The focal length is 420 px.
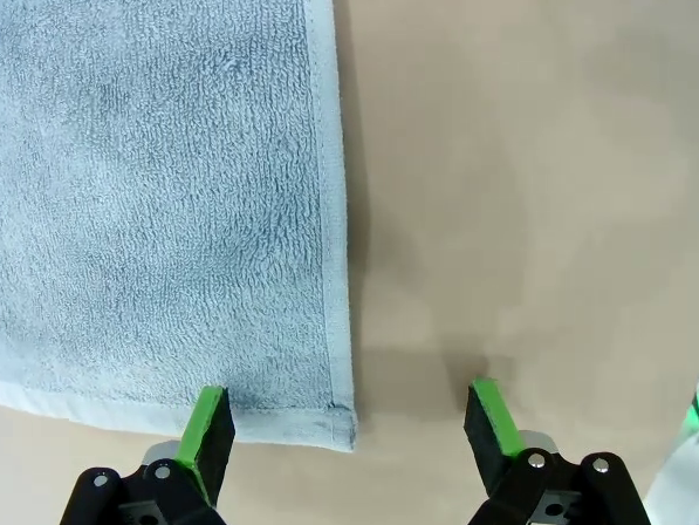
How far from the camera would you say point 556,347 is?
0.137m

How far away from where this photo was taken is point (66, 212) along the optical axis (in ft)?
0.428

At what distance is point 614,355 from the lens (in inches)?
5.41

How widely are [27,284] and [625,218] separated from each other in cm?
22.8

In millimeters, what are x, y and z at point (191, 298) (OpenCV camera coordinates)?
(-54, 12, 138)

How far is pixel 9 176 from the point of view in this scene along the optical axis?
0.416ft

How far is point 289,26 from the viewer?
109 mm

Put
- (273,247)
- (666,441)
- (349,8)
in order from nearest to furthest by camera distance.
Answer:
1. (349,8)
2. (273,247)
3. (666,441)

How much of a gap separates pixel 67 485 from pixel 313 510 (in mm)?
152

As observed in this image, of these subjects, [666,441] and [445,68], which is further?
[666,441]

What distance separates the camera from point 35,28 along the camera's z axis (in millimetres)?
108

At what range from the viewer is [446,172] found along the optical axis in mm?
121

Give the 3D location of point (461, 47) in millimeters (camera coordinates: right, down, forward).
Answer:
(32, -62, 108)

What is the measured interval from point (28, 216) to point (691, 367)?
0.919 feet

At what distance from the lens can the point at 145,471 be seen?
89 millimetres

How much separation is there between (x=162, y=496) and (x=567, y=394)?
142 millimetres

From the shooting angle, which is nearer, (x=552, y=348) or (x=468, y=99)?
(x=468, y=99)
